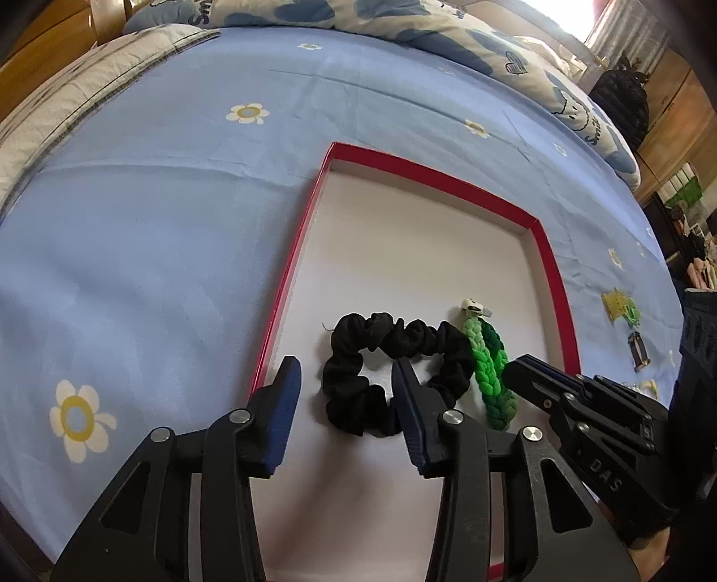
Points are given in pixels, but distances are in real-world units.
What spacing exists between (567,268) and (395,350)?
0.254 m

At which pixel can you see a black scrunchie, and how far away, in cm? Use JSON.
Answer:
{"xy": [353, 403], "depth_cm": 12.3}

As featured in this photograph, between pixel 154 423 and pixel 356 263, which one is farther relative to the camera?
pixel 356 263

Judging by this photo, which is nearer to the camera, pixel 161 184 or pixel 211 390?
pixel 211 390

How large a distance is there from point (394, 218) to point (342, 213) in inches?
1.57

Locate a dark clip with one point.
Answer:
(638, 352)

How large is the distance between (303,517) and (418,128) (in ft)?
1.219

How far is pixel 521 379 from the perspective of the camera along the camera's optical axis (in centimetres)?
12.8

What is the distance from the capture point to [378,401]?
125 millimetres

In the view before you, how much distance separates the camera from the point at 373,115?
27.2 cm

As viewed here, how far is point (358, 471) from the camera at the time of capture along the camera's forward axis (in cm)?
11.7

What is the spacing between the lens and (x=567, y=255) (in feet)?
0.815

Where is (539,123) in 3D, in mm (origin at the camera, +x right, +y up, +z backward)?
(501, 444, -477)

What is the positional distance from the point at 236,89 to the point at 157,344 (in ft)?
1.029

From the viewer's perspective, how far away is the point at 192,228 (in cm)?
16.1

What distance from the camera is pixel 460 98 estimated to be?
1.226ft

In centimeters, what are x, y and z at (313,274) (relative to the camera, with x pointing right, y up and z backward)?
(-1.9, 1.2, -16.5)

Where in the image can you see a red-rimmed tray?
[287,286]

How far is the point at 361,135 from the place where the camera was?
9.75 inches

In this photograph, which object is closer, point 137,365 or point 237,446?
point 237,446
